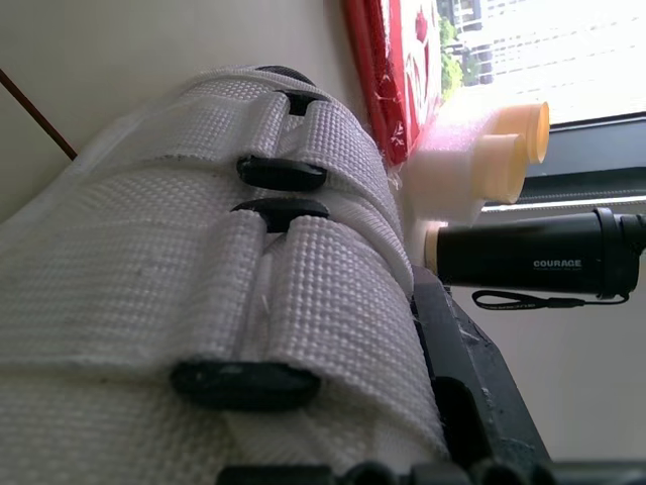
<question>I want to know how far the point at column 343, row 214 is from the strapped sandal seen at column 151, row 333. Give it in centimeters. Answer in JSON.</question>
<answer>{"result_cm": 4}</answer>
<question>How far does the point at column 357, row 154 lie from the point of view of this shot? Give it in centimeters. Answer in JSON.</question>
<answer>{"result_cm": 7}</answer>
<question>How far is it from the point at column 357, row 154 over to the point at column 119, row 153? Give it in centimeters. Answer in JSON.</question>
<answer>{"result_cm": 5}</answer>
